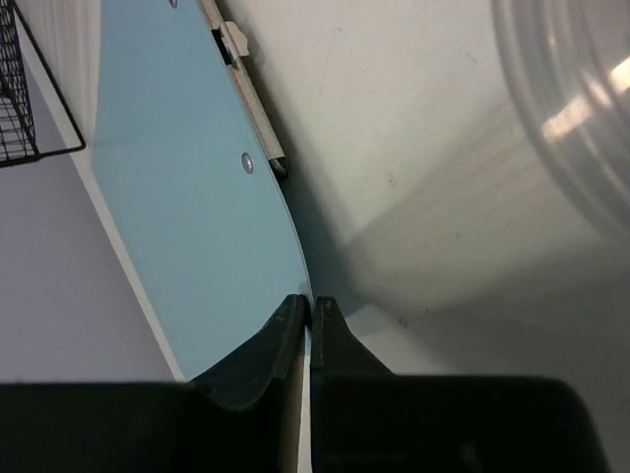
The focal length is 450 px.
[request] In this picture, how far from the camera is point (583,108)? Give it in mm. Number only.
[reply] 84
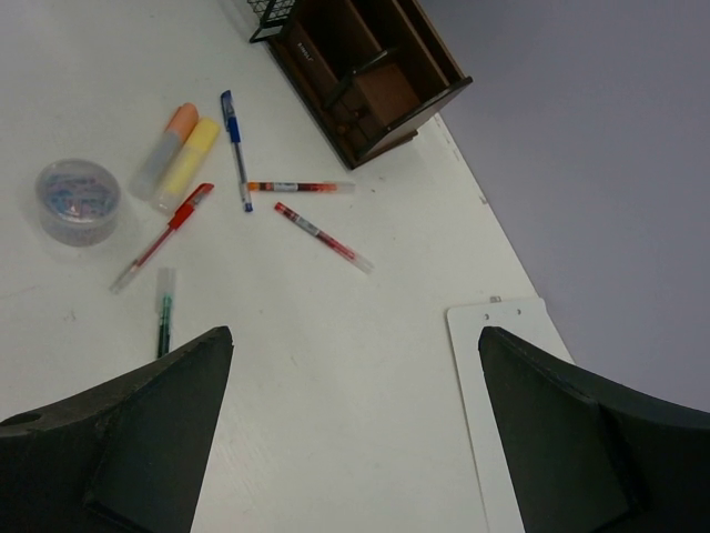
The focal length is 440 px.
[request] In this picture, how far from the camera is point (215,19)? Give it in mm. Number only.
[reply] 531
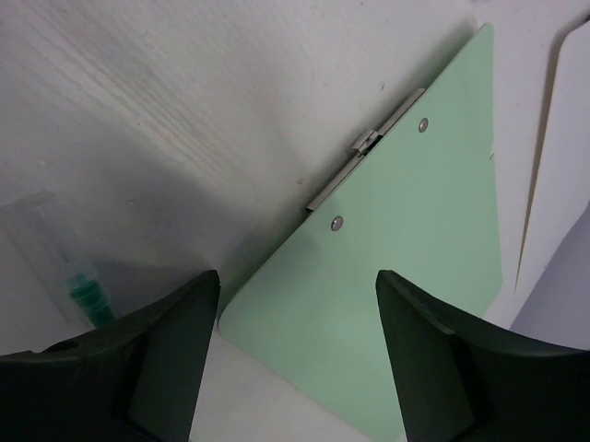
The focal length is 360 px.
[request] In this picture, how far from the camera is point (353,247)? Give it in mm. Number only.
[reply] 203
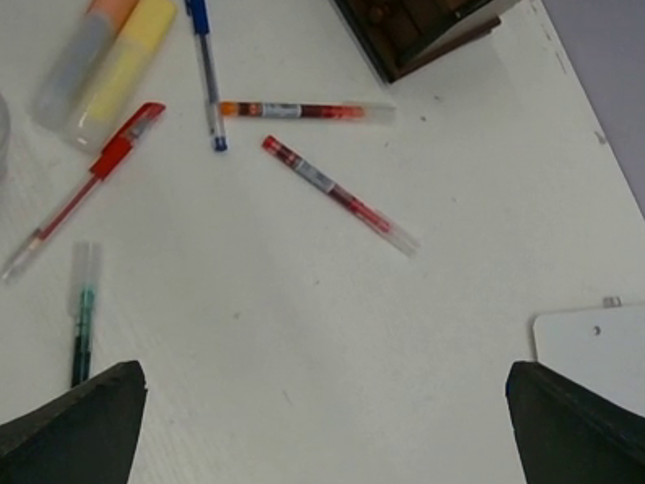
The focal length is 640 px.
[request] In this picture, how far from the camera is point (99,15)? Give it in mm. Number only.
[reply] 402
